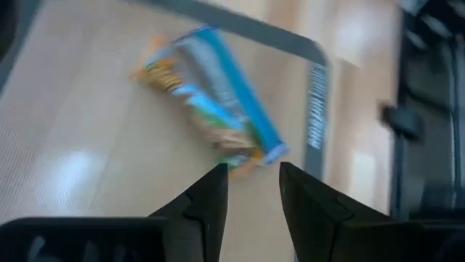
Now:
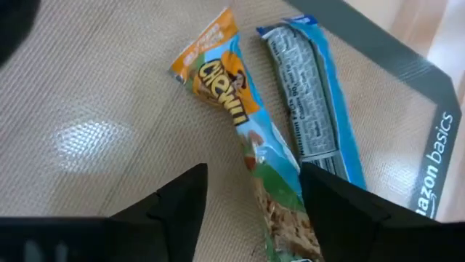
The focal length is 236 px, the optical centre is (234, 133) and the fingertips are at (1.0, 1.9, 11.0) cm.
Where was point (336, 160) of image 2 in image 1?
[241, 103]
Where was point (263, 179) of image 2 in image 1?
[200, 115]
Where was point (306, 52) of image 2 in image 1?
[209, 46]
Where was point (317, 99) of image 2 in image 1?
[220, 71]
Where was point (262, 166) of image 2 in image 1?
[196, 106]
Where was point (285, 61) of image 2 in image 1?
[197, 54]
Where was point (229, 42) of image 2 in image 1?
[161, 51]
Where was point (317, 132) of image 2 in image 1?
[226, 90]
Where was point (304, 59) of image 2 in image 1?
[208, 51]
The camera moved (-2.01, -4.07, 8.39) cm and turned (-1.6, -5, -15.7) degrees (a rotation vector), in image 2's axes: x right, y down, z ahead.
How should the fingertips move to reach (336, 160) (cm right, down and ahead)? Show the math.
Match in image 1: (241, 103)
Lens distortion: small
Corrected for the turn = (241, 103) rotated by (1.6, 5, 15.7) degrees = (270, 102)
Parallax in x = 270 - 336 = -66 px
Pixels from centre = 270 - 234 = 36 px
Depth = (focal length × move right - pixels from centre × move ahead) / parallax = (236 × (-2.01) - 36 × 8.39) / (-66) = (-474.36 - 302.04) / (-66) = -776.4 / (-66) = 11.8 cm
Right of the camera = (x - centre x) × depth / focal length = (336 - 234) × 11.8 / 236 = 5.1 cm
Down from the camera = (y - centre y) × depth / focal length = (160 - 133) × 11.8 / 236 = 1.4 cm
From the fingertips = (right, down, depth) - fingertips = (5.1, 1.4, 11.8) - (1.0, 1.9, 11.0) = (4.1, -0.5, 0.8) cm
Between the fingers? maybe
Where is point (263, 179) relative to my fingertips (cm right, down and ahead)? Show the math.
Match in image 1: (200, 115)
Lens distortion: small
Corrected for the turn = (200, 115) rotated by (1.6, 5, 15.7) degrees = (227, 103)
Parallax in y = 103 - 179 = -76 px
Pixels from centre = 103 - 133 = -30 px
Depth = (focal length × move down - pixels from centre × move ahead) / parallax = (236 × (-4.07) - (-30) × 8.39) / (-76) = (-960.52 - (-251.7)) / (-76) = -708.82 / (-76) = 9.3 cm
Right of the camera = (x - centre x) × depth / focal length = (263 - 234) × 9.3 / 236 = 1.1 cm
Down from the camera = (y - centre y) × depth / focal length = (179 - 133) × 9.3 / 236 = 1.8 cm
From the fingertips = (right, down, depth) - fingertips = (1.1, 1.8, 9.3) - (1.0, 1.9, 11.0) = (0.1, -0.1, -1.7) cm
Between the fingers? yes
